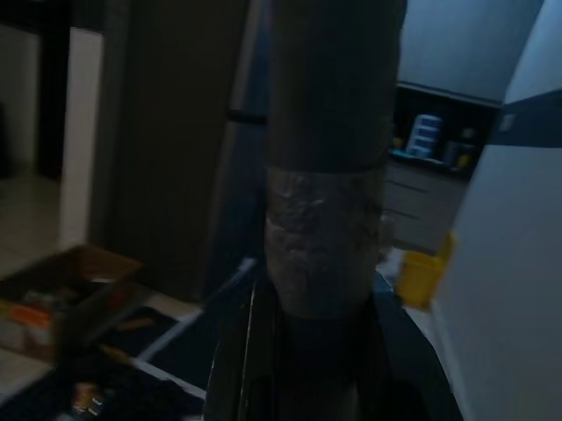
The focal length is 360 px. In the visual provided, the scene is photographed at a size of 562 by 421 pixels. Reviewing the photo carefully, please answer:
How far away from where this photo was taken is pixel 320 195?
0.065m

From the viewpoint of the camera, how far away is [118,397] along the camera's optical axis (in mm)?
1029

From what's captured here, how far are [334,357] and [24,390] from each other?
1299 millimetres

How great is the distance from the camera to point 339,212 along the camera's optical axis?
0.064 metres

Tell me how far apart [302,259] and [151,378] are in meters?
1.218

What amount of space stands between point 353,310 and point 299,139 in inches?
1.50

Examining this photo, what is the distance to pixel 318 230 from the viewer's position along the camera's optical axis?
6.6cm

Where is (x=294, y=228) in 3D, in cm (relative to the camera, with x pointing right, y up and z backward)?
(0.3, -0.4, -6.9)

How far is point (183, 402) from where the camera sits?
3.435 feet

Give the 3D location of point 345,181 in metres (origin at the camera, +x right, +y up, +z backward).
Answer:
(0.012, 0.005, -0.066)

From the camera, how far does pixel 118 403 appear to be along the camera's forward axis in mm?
1019

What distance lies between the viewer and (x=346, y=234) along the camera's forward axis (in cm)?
6.6

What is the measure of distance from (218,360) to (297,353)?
18mm

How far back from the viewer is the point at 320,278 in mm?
69

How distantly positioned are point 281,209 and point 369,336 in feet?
0.109

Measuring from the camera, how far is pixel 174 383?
3.565 ft

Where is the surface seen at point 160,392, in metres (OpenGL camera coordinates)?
(-0.352, -0.547, -1.048)
